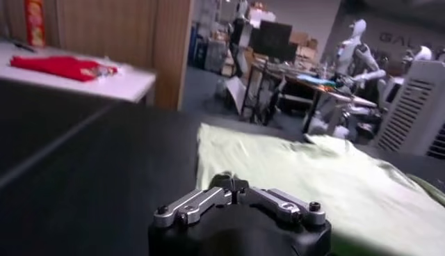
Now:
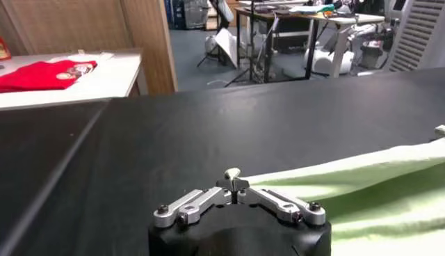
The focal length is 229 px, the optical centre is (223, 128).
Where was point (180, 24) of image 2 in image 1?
[199, 63]
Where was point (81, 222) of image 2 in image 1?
[68, 180]
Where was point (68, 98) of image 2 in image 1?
[85, 90]
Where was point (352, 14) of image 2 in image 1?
[350, 95]
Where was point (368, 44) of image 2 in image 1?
[362, 126]
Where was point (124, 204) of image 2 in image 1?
[108, 177]
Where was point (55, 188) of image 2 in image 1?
[54, 150]
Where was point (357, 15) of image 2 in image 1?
[353, 96]
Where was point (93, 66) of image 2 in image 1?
[113, 71]
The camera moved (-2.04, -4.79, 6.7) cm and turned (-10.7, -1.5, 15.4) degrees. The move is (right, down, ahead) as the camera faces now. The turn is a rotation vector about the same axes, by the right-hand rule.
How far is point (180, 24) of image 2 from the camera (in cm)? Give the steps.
In image 1: (199, 63)
Lens distortion: small
With the camera's turn undone = (199, 63) rotated by (10.7, 1.5, -15.4) degrees = (180, 23)
Parallax in y = 23 - 24 = -1 px, too small to triangulate
Estimated depth ≈ 620.8 cm
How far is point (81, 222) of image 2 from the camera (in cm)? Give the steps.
In image 1: (68, 180)
Lens distortion: small
With the camera's turn undone = (68, 180) rotated by (10.7, 1.5, -15.4) degrees = (95, 172)
Parallax in y = 172 - 222 = -50 px
Pixels from centre = 172 - 128 = 44 px
Depth = (focal length · move down - pixels from centre · move ahead) / parallax = (229 · (-4.79) - 44 · 6.7) / (-50) = (-1096.91 - 294.8) / (-50) = -1391.71 / (-50) = 27.8 cm
